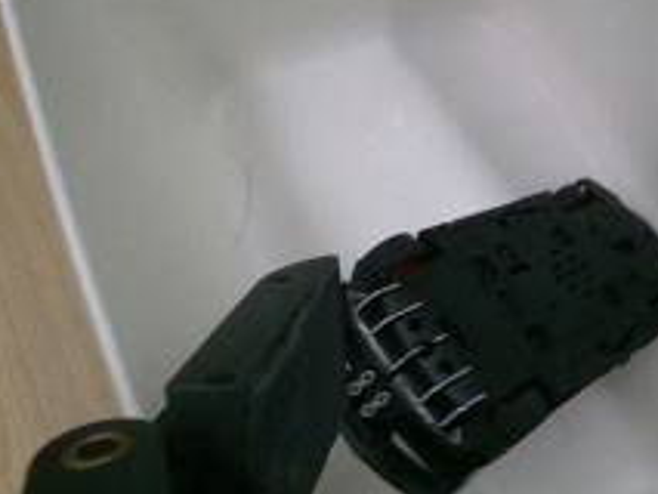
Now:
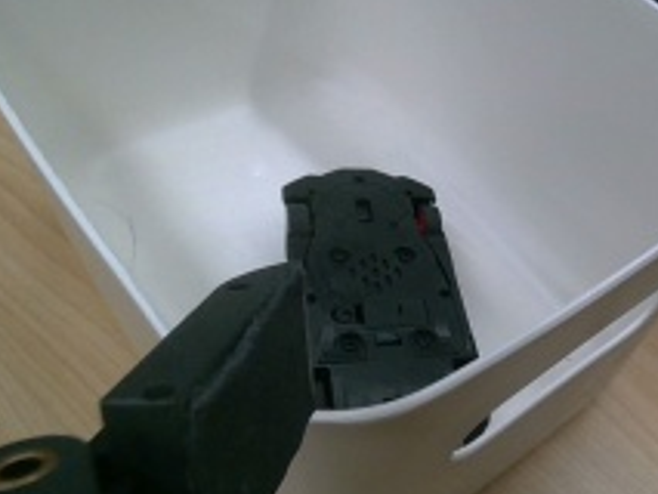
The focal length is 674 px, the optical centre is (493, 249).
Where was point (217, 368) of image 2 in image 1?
on the gripper
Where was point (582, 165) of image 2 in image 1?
out of view
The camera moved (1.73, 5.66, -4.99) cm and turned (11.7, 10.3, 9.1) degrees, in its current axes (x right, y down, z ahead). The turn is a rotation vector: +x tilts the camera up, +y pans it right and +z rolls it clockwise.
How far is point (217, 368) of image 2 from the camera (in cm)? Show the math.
In image 1: it moves with the camera, so can't triangulate
Depth by eye ≈ 6.8 cm
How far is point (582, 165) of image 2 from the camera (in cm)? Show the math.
In image 1: out of view, so can't triangulate
Depth by eye ≈ 28.5 cm
